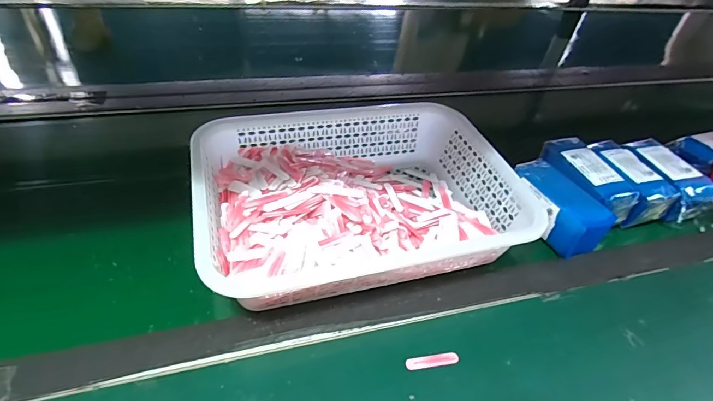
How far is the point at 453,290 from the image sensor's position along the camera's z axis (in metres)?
0.446

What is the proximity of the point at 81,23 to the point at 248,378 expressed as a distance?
2.519m

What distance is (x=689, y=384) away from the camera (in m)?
0.403

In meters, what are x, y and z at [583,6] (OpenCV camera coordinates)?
(0.737, -0.629, 1.320)

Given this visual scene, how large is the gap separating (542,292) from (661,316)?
133 millimetres

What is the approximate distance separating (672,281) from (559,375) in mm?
227

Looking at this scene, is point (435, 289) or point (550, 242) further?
point (550, 242)

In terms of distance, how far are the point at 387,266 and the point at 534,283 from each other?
17.9cm

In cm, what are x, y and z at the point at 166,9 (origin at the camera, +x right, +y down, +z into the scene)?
(-45.2, -45.3, 96.8)

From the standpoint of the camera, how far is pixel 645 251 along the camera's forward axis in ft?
1.703

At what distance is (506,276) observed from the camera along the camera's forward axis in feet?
1.535

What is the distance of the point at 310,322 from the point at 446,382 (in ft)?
0.451

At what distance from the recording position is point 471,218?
0.500m

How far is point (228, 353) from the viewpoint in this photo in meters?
0.370

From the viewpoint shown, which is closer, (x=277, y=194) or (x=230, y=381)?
(x=230, y=381)

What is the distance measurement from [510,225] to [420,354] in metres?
0.188

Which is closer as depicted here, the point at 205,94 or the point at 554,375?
the point at 554,375

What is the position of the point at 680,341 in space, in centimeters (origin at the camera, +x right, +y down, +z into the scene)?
(34.7, 15.1, 43.6)

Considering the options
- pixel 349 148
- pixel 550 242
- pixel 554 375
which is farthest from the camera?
pixel 349 148

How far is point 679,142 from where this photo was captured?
25.72 inches

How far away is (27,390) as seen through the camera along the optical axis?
12.98 inches

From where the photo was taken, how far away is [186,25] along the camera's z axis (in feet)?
3.014

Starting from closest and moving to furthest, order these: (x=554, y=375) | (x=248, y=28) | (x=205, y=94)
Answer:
(x=554, y=375) < (x=205, y=94) < (x=248, y=28)
